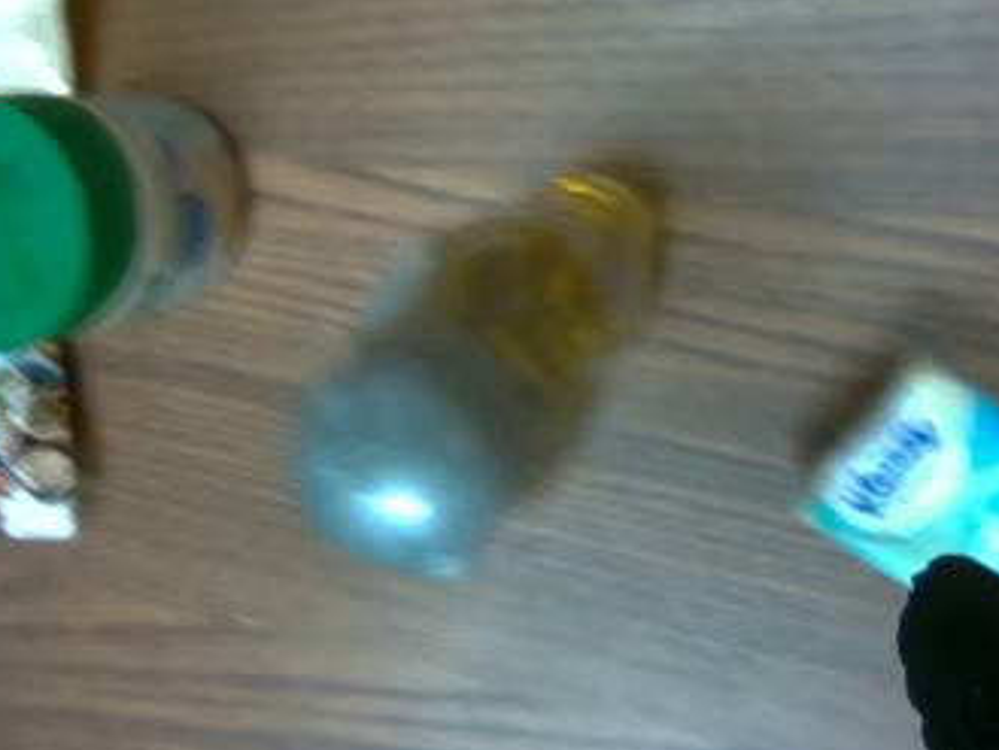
Q: So is the ribbed green lid left of the fingers, or right of them?
A: Left.
Q: In gripper-forward terms, how far away is the bottle at <441, 417> from the tips? Use inches.
A: 1.5 inches.
Q: If you want to line up with the mint-green packet at <942, 481>, is it a left or a right move?
A: Right.
Q: Along the gripper's axis, how far is the ribbed green lid ahead of the jaws? Use inches.
A: 6.1 inches.
Q: Measured only along the gripper's pointing direction, how far away from the fingertips is the mint-green packet at <942, 481>? Use inches.
A: 4.8 inches.
